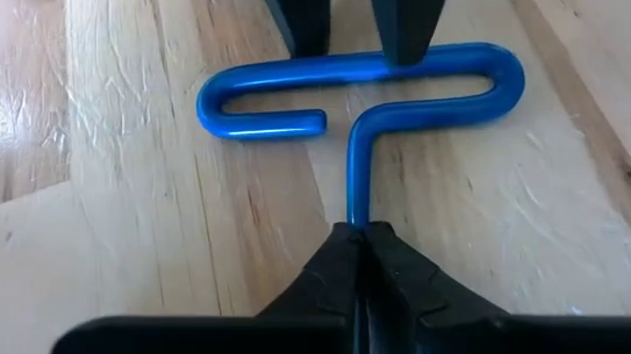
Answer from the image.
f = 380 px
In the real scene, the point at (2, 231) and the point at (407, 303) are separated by six inches, point to point.
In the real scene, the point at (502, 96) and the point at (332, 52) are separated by two inches, point to point.
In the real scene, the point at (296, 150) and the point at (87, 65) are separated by four inches, point to point.
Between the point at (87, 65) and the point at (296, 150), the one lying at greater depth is the point at (87, 65).
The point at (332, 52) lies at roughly five inches from the camera.
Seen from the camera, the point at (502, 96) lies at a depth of four inches.
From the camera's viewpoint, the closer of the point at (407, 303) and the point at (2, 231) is the point at (407, 303).
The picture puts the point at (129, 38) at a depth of six inches.
